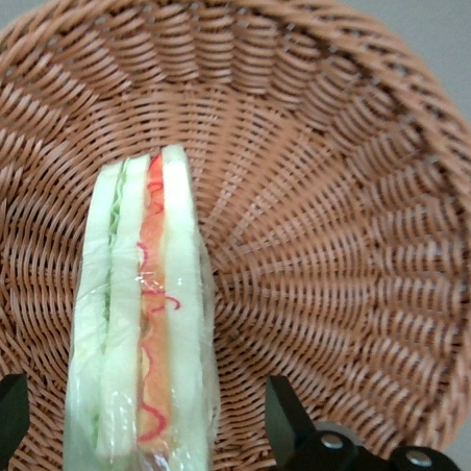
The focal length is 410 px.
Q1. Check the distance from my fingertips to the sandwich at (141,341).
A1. The sandwich at (141,341) is 2.9 centimeters away.

